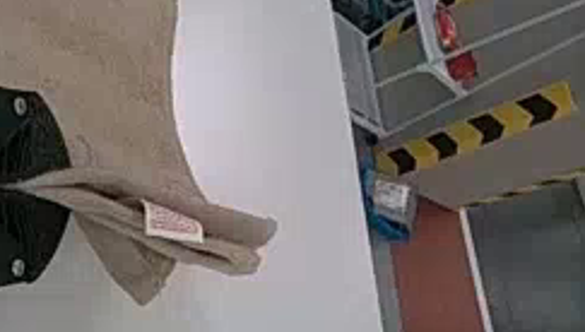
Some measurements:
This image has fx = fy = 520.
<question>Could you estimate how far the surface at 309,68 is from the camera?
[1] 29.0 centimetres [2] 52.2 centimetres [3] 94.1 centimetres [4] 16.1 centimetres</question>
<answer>[2] 52.2 centimetres</answer>
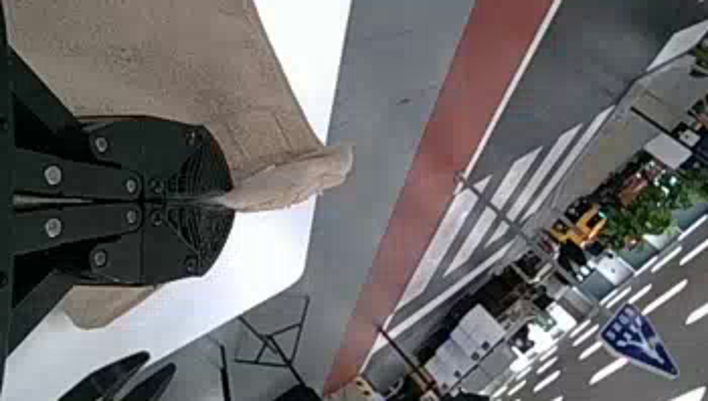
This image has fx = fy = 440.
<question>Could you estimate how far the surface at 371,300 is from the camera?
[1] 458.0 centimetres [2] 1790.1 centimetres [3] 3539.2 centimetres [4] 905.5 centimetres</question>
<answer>[1] 458.0 centimetres</answer>
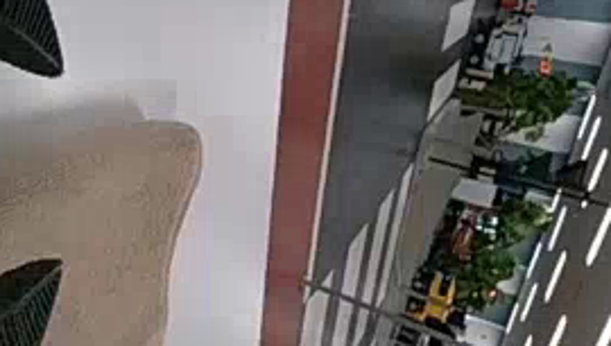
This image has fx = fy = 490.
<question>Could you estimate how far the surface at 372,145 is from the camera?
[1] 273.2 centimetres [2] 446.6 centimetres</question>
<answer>[2] 446.6 centimetres</answer>
